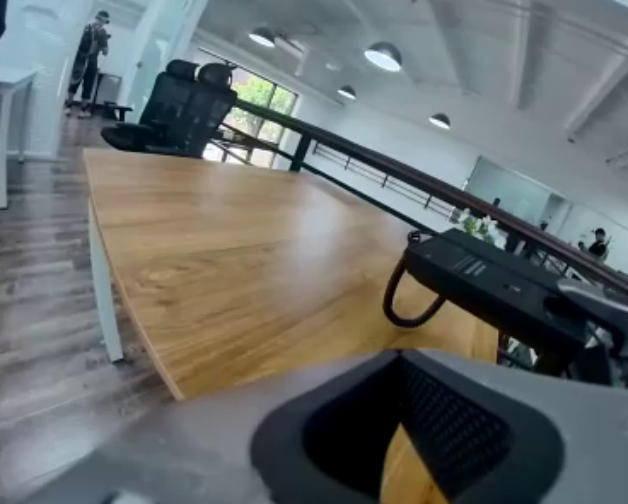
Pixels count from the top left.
1. need distance the telephone at (502, 279) to the spot at (596, 180)
Measure in centimetres.
628 centimeters
2. need distance the spot at (603, 192) to the spot at (335, 245)
Measure in centimetres.
627 centimeters
3. need distance the spot at (480, 105) to the spot at (248, 275)
Measure in centimetres.
607 centimeters
4. need distance the spot at (610, 77) to the spot at (524, 123)
Measure in centimetres.
252 centimeters
